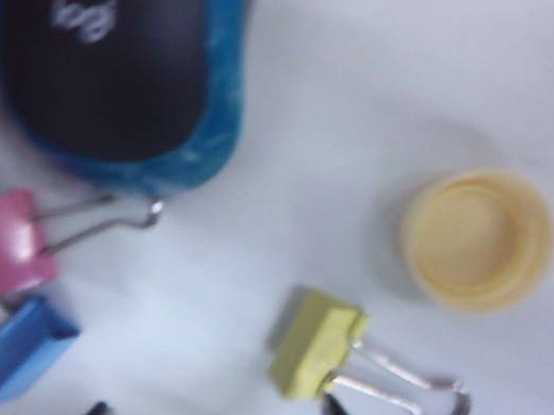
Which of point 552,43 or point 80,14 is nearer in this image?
point 80,14

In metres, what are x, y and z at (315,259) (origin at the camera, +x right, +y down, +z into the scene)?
(0.010, 0.013, 0.125)

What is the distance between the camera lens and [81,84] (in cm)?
9.2

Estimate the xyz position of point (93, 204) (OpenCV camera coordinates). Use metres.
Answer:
(-0.049, -0.001, 0.128)

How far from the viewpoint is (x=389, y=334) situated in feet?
0.407

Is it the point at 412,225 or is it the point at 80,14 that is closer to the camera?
the point at 80,14

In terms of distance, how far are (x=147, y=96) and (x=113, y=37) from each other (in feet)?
0.039

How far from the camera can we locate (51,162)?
0.106 meters

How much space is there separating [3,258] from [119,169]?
0.150ft

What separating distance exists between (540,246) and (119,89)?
99mm

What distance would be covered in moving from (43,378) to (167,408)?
0.036 m

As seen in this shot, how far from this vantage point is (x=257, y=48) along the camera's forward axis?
12.4 cm

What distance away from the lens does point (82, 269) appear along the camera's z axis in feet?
0.423

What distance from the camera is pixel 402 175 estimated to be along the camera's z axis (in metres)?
0.122

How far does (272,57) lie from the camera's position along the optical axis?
0.124 meters

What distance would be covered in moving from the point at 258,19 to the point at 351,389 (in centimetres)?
9.8

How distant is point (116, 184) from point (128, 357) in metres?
0.051

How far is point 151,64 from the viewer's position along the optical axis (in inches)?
3.61

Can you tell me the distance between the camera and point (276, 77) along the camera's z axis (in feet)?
0.406

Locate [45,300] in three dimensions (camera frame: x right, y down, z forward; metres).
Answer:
(-0.063, 0.025, 0.129)

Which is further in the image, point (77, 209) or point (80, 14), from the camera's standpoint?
point (77, 209)
